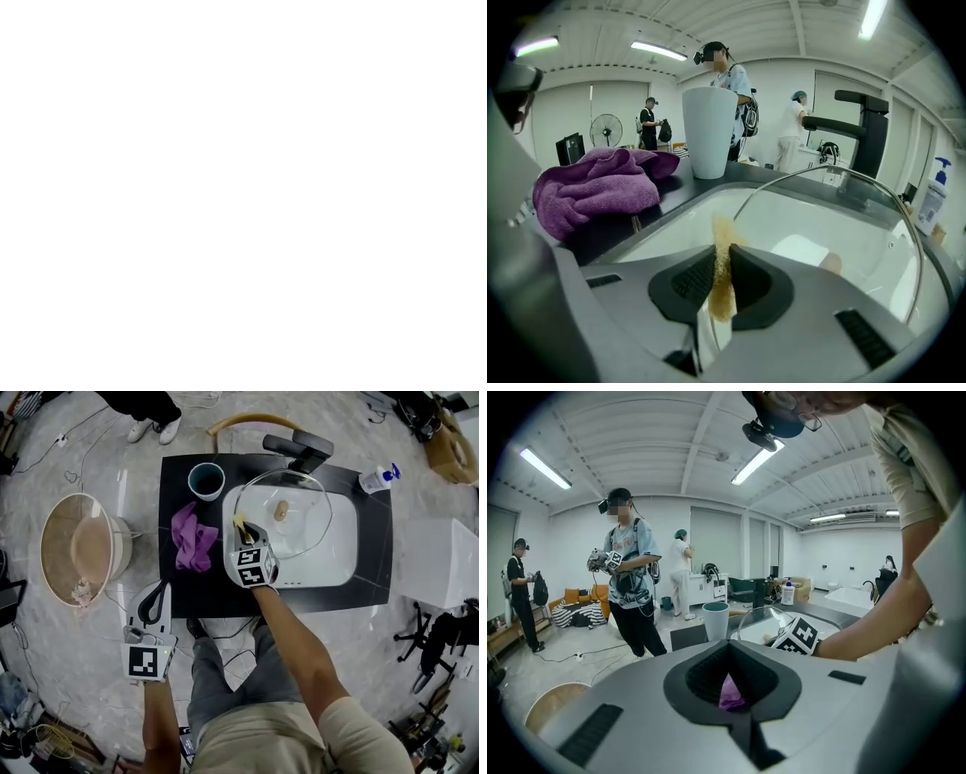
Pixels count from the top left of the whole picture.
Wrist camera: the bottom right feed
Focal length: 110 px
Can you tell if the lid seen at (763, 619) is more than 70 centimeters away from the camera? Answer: no
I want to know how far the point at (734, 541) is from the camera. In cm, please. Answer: 325.5 centimeters from the camera.
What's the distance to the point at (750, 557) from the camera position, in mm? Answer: The camera is 3575 millimeters from the point at (750, 557).
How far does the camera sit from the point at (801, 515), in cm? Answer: The point at (801, 515) sits about 298.7 centimeters away.
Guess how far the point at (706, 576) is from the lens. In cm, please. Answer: Somewhere near 232.1 centimeters.
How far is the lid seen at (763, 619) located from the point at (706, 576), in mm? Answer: Looks like 1960 millimeters.
